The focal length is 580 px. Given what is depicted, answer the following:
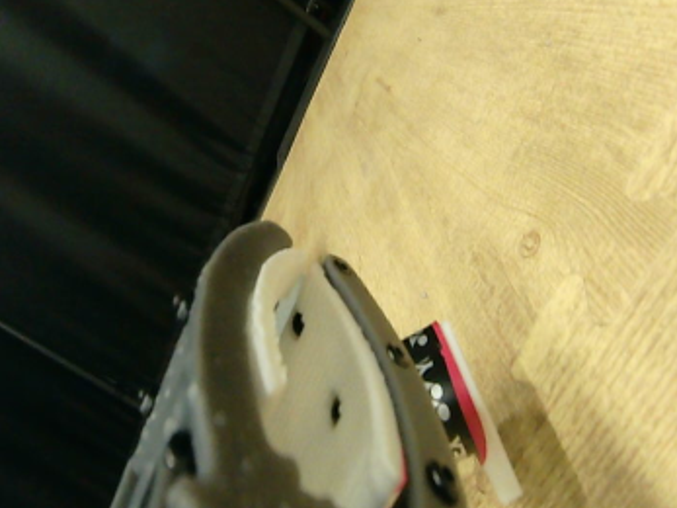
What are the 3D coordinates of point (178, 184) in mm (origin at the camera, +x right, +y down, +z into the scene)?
(-194, -78, 662)

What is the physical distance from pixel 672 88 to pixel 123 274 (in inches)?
24.81

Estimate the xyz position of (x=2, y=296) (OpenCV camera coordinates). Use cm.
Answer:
(-39.3, 5.4, 63.6)

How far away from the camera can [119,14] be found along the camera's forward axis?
56.8cm

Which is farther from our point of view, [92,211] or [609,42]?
[92,211]

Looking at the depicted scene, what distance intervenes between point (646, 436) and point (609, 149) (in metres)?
0.08

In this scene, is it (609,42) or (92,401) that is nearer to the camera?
(609,42)

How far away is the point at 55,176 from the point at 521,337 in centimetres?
58.7

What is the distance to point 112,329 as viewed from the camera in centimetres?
68.9

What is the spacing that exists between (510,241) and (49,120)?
1.857ft

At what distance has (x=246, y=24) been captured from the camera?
23.89 inches

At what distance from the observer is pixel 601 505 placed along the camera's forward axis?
145 mm

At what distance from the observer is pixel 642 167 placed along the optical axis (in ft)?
0.53

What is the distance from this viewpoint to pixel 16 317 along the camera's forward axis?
0.65m

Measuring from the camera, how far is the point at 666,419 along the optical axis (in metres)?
0.14

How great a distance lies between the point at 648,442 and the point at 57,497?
70.6 centimetres

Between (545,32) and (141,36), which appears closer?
(545,32)

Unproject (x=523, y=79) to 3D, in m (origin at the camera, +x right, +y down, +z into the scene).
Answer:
(0.072, -0.067, 0.225)

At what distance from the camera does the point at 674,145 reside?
153 mm

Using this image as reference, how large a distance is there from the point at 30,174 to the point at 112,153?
0.313 ft

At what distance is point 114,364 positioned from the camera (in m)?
0.70
